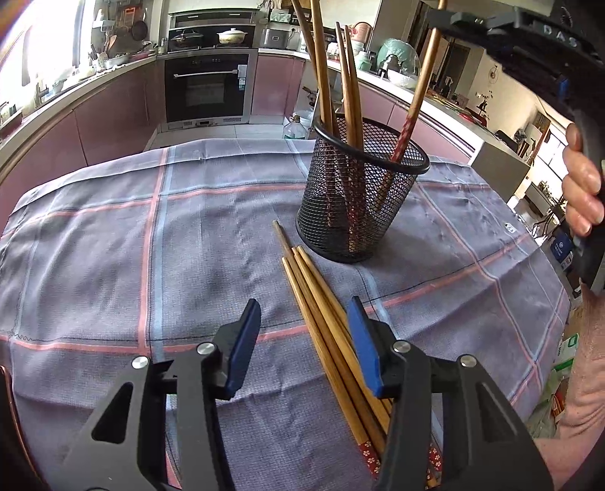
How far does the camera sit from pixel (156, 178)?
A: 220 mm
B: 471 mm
A

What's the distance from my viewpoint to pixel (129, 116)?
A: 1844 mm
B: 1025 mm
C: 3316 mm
B

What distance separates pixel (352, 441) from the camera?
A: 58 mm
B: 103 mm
B

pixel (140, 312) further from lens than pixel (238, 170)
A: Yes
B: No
B

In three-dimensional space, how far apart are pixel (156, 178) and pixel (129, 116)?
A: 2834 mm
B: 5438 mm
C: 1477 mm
C

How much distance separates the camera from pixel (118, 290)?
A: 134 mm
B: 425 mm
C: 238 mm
A

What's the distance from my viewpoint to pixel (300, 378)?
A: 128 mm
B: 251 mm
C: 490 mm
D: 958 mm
A

